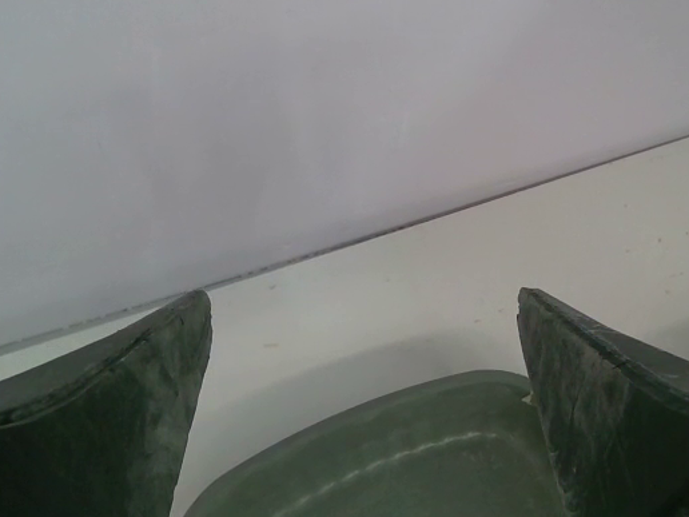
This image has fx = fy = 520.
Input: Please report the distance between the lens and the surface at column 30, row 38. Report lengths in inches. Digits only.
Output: 10.9
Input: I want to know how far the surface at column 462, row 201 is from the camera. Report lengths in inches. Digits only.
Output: 19.4
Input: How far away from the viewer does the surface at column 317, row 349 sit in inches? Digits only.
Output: 16.6
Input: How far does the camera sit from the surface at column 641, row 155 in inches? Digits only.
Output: 19.8
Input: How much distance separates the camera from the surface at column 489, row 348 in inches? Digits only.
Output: 15.9
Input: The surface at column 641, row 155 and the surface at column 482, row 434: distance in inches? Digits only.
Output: 13.2
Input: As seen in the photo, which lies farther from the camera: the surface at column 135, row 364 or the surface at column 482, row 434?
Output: surface at column 482, row 434
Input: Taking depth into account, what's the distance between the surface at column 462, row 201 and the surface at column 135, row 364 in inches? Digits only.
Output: 16.7
